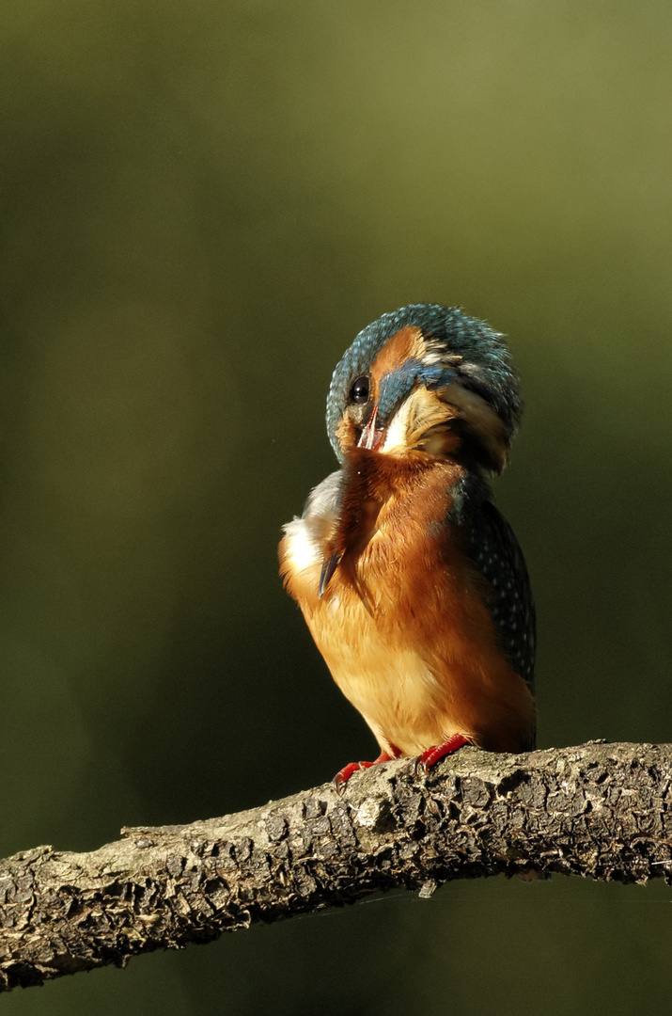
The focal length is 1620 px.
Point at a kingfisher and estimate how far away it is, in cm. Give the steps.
Position in the image: (421, 540)
Edges: (414, 304), (426, 767)
Span in pixels = sqrt((426 - 414)^2 + (767 - 304)^2) = 463 px
Physical span: about 10.5 cm
Depth = focal length * physical span / span in pixels = 1620 * 10.5 / 463 = 36.7 cm
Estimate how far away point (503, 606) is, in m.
0.37
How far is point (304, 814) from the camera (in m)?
0.32
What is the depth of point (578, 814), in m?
0.30
